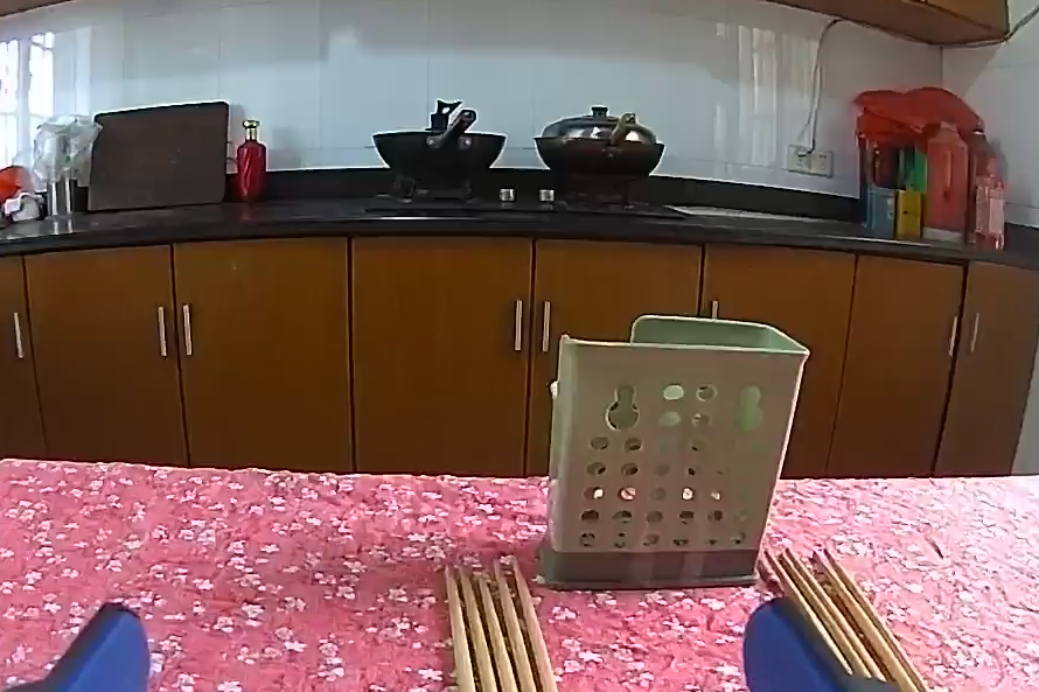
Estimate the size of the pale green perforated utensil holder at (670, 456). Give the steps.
True size ≈ 15.7 cm
Opposite edges: (663, 588), (685, 317)
Size in pixels = √((685 - 663)² + (588 - 317)²) = 272 px
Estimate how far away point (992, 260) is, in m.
1.487
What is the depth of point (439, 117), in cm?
157.8
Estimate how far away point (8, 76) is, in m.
1.765
